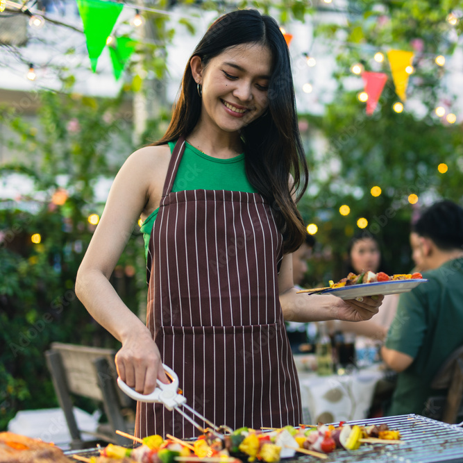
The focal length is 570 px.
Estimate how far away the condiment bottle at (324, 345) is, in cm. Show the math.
Endpoints: (321, 322), (325, 375)
Actual size ≈ 35.0 cm
Apparent size = √((325 − 321)² + (375 − 322)²) = 53 px
Distance = focal length × actual size ÷ apparent size = 570 × 35.0 ÷ 53 = 376.4 cm
